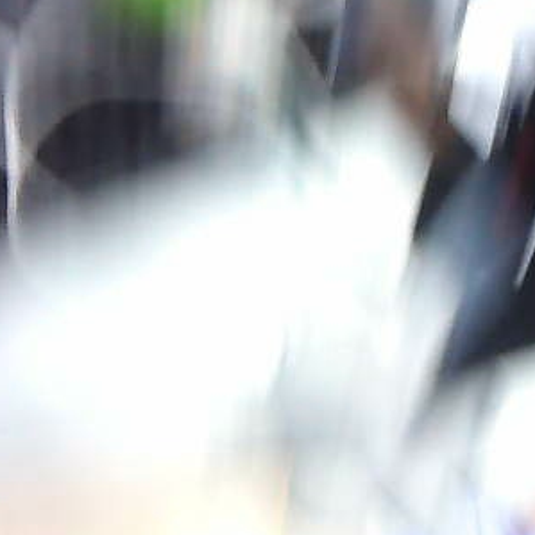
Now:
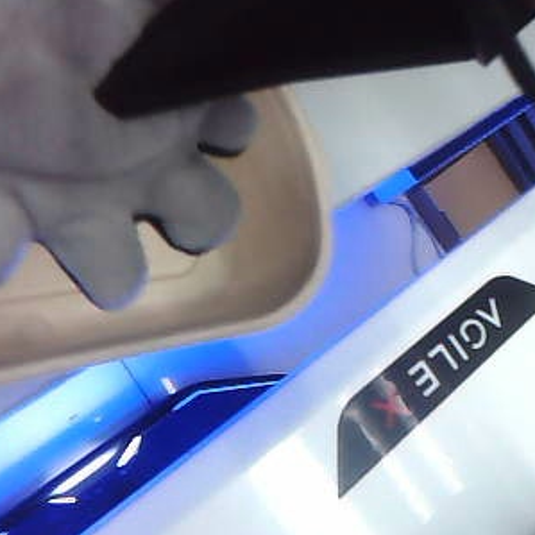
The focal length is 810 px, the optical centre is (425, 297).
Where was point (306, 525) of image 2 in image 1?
out of view
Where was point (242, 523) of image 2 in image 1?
out of view
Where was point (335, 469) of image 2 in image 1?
out of view
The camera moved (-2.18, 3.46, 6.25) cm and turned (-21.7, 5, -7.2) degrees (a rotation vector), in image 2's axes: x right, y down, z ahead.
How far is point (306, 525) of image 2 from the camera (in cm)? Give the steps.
Match in image 1: out of view, so can't triangulate
Depth ~ 30.2 cm
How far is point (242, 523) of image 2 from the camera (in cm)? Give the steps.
Match in image 1: out of view, so can't triangulate
Depth ~ 28.9 cm
